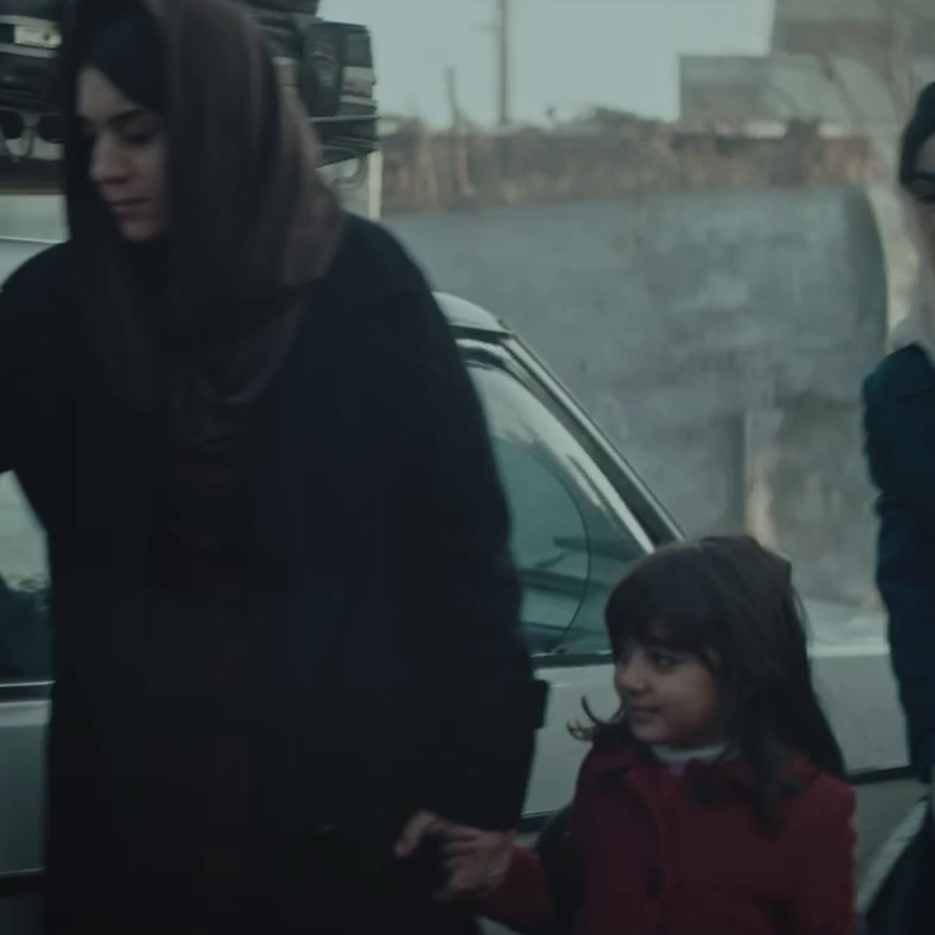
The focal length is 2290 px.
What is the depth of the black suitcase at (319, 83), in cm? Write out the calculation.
Edges: (301, 12), (366, 152)
Actual size ≈ 22.7 cm
Size in the image = √((366 - 301)² + (152 - 12)²) = 154 px
Depth = focal length · actual size / size in the image = 2290 · 22.7 / 154 = 337.6 cm
